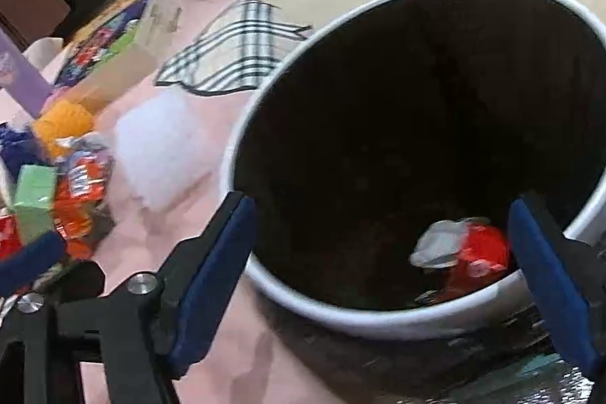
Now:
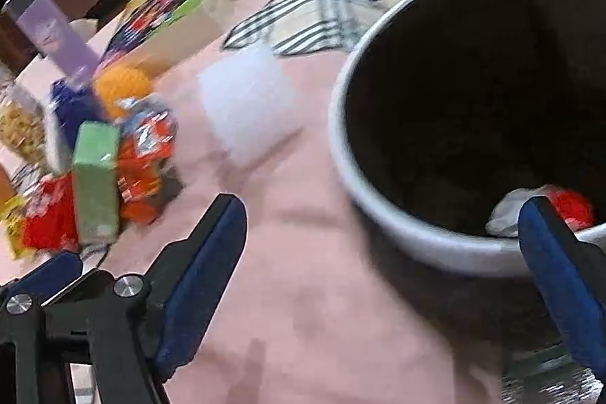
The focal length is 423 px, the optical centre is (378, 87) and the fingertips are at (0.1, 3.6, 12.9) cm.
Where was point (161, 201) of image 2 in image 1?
[94, 239]
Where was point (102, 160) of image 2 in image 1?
[40, 201]
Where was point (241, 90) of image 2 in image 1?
[156, 135]
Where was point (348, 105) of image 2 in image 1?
[242, 153]
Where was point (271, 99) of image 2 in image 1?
[184, 143]
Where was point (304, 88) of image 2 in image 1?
[214, 132]
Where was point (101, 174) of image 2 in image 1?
[41, 215]
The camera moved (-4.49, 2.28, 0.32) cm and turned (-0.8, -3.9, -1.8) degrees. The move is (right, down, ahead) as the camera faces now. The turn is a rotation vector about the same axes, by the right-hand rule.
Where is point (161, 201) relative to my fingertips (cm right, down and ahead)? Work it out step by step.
Same point in image 1: (94, 239)
Lens distortion: too large to triangulate
Depth by eye ≈ 27.3 cm
Right of the camera ≈ -15.9 cm
Down from the camera ≈ 8.4 cm
Offset = (right, down, depth) − fingertips = (-15.9, 8.4, 27.3) − (0.1, 3.6, 12.9) = (-16.0, 4.8, 14.4) cm
Would the fingertips close on that exact spot? no
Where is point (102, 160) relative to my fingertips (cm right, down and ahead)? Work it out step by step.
Same point in image 1: (40, 201)
Lens distortion: too large to triangulate
Depth by eye ≈ 24.1 cm
Right of the camera ≈ -18.9 cm
Down from the camera ≈ 5.0 cm
Offset = (right, down, depth) − fingertips = (-18.9, 5.0, 24.1) − (0.1, 3.6, 12.9) = (-19.0, 1.4, 11.2) cm
Would the fingertips close on that exact spot? no
